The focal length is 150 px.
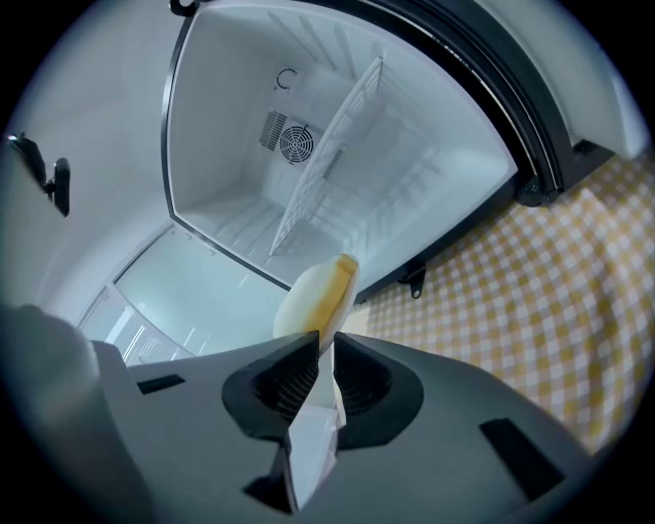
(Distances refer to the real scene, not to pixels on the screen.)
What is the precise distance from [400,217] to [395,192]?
93mm

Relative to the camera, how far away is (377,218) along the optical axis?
35.7 centimetres

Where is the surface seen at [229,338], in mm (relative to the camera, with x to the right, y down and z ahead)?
(-828, 680, 1084)

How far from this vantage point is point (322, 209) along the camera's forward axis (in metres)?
0.402

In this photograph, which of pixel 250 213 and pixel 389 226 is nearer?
pixel 389 226

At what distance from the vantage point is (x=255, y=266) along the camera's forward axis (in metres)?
0.293

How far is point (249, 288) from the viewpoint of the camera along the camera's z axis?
1388mm

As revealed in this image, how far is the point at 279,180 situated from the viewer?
1.213 feet

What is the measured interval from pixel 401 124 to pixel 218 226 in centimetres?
42.5

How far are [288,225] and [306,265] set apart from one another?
0.100m

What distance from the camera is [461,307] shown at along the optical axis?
142mm

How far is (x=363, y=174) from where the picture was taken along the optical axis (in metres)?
0.318

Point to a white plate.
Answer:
(297,305)

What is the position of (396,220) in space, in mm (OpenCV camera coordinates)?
(127, -69, 269)

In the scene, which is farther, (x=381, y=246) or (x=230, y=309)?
(x=230, y=309)

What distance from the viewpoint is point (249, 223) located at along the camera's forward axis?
13.04 inches

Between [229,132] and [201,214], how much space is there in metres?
0.188

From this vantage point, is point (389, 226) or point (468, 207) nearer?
point (468, 207)
